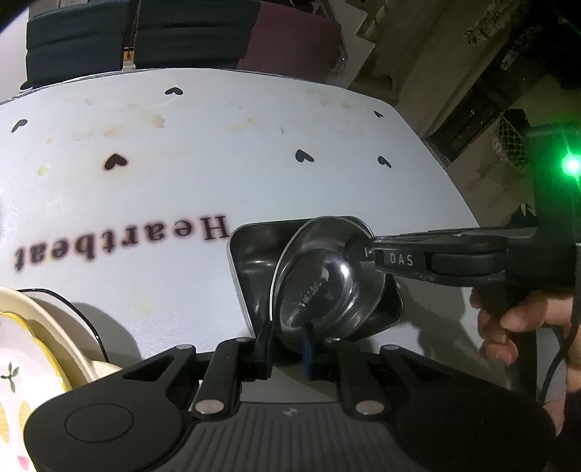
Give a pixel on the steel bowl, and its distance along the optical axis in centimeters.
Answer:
(319, 283), 19.3 centimeters

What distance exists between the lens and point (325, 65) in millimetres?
1569

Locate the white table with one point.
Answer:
(182, 182)

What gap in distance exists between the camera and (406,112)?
2.181 m

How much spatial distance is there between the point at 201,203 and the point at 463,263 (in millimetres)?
207

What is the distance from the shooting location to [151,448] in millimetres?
40

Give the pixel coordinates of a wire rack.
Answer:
(81, 314)

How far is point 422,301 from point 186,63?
893 mm

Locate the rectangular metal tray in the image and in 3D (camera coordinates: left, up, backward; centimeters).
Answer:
(250, 261), at (3.2, 0.5, -21.8)

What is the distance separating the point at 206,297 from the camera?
7.59 inches

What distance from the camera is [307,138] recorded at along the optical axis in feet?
1.093

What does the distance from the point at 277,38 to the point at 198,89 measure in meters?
1.440

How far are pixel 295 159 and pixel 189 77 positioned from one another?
0.768ft

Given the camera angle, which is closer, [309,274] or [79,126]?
[309,274]

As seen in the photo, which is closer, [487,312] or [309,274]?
[487,312]

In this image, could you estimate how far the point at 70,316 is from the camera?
14.4 centimetres

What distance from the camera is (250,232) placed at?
21.5 cm

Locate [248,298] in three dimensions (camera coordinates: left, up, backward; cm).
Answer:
(3.1, -2.3, -20.0)

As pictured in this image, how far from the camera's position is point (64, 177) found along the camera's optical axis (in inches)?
7.27

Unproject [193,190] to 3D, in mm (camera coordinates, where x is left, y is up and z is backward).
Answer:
(89, 71, -231)
